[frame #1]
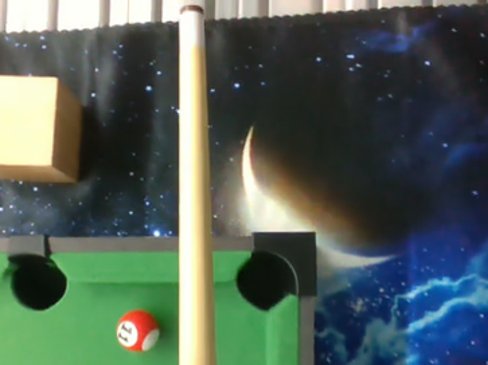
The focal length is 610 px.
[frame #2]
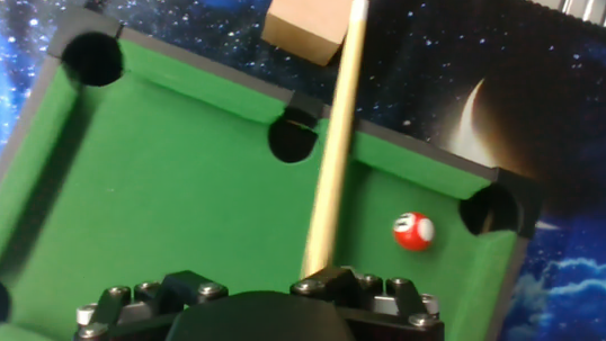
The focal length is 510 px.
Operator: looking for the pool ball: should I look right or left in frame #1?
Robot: left
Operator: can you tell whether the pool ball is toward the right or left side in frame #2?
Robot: right
